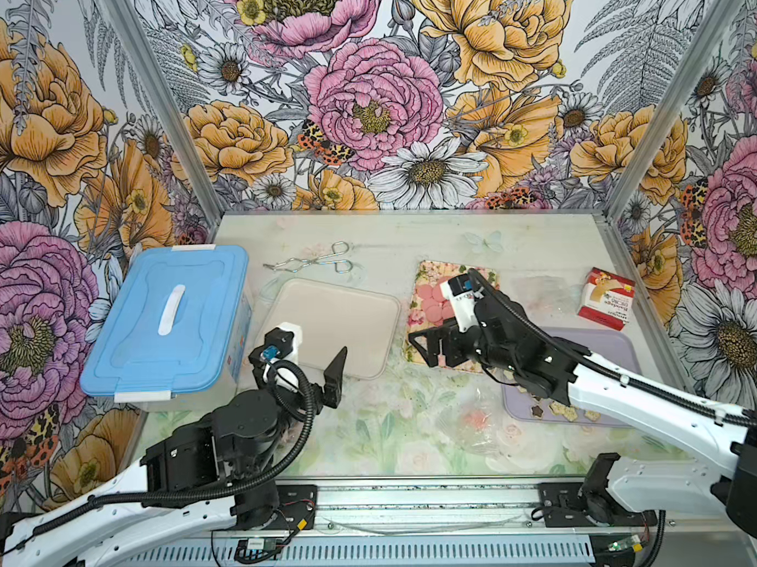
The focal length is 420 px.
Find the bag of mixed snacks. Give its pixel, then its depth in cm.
(471, 425), 81.0 cm
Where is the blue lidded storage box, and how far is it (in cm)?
(176, 334), 78.8 cm
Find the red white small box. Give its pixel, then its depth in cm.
(607, 298), 100.2 cm
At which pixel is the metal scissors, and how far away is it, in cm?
(338, 249), 115.6 cm
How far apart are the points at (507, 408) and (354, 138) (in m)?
0.75
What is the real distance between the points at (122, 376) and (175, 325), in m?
0.12
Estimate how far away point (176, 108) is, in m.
1.00
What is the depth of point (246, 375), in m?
0.91
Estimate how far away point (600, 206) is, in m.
1.27
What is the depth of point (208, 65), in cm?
93.6
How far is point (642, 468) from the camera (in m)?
0.61
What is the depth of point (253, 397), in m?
0.49
